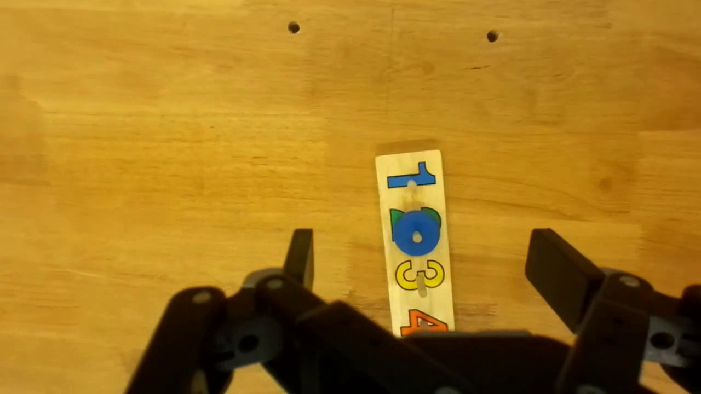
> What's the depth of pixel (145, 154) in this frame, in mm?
Close to 359 mm.
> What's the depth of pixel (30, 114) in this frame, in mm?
Close to 364 mm.
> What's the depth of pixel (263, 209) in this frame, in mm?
Close to 357 mm.
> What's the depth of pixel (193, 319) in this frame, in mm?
Close to 97 mm.
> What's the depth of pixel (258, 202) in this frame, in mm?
Close to 356 mm.
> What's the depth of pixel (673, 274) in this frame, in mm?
Close to 333 mm.
